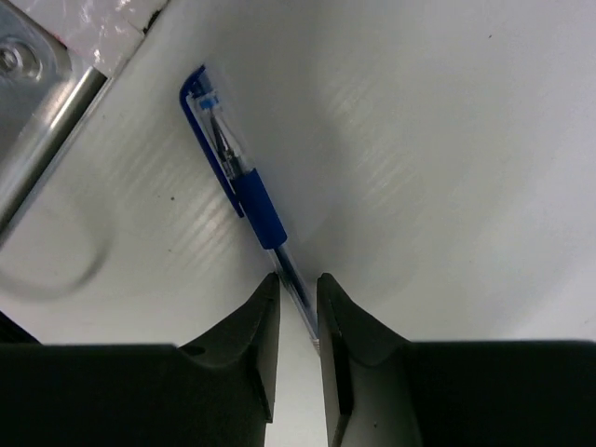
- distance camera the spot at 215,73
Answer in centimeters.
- 11.8 centimeters
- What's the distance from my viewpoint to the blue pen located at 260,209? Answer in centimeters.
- 12.9 centimeters
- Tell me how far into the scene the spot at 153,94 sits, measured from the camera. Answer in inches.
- 4.7 inches
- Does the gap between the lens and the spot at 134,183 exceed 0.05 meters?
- Yes
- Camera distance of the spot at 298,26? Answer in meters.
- 0.114 meters
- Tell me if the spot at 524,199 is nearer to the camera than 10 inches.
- Yes
